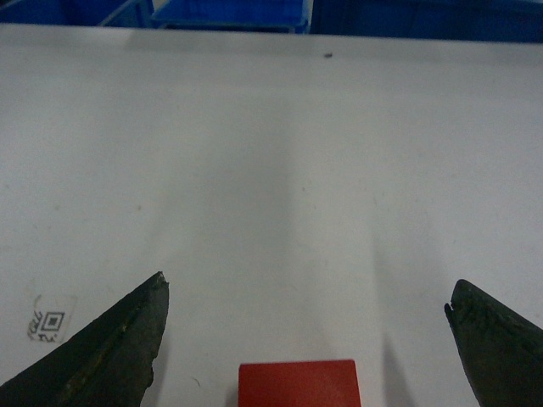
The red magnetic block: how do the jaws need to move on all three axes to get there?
right: 0.005 meters, down: 0.019 meters and back: 0.017 meters
